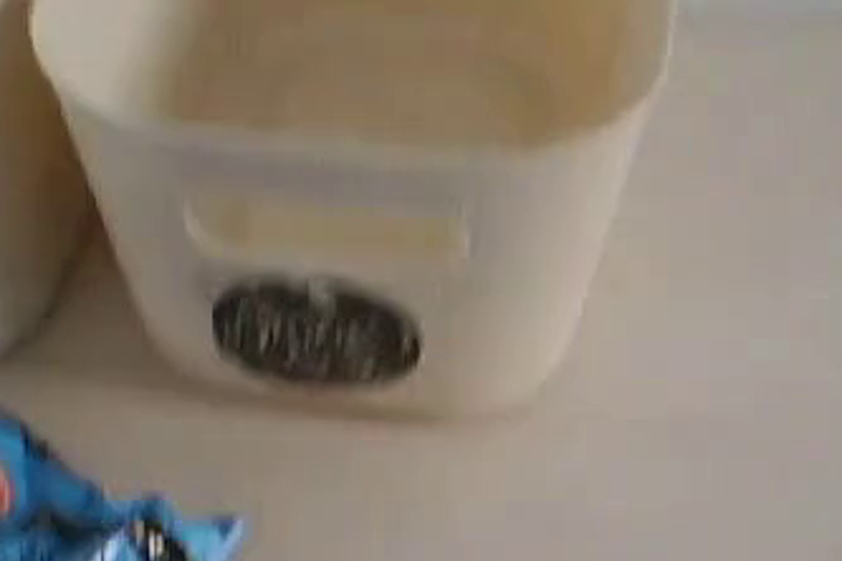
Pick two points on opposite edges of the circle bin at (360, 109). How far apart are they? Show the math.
Actual size ≈ 15.2 cm
Edge pixels: (82, 154), (633, 154)
Apparent size = 633 - 82 = 551 px
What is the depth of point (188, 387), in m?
0.452
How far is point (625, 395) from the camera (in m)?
0.449
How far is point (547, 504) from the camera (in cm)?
42.3
